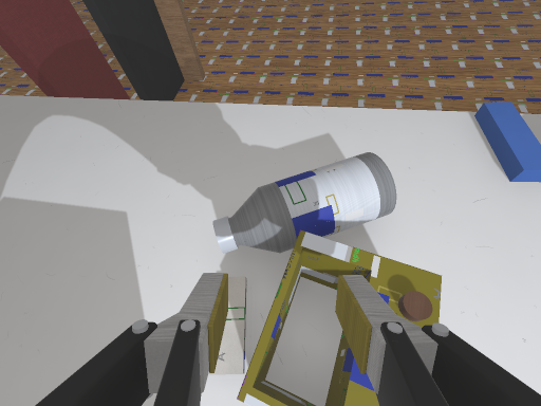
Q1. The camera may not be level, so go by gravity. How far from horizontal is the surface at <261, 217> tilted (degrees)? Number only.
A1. 36

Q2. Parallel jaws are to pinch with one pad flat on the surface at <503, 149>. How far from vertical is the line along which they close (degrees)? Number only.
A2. 89

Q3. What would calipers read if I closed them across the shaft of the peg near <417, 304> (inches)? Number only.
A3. 0.6

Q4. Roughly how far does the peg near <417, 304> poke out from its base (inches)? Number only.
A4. 0.3

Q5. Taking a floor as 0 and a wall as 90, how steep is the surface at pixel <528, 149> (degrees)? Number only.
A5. 0

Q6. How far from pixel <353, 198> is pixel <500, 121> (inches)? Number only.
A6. 8.8

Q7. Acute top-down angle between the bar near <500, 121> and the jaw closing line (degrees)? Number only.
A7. 87

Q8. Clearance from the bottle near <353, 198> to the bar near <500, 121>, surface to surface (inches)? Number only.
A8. 5.7

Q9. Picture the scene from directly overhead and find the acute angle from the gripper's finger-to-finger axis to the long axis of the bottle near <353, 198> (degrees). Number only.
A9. 19

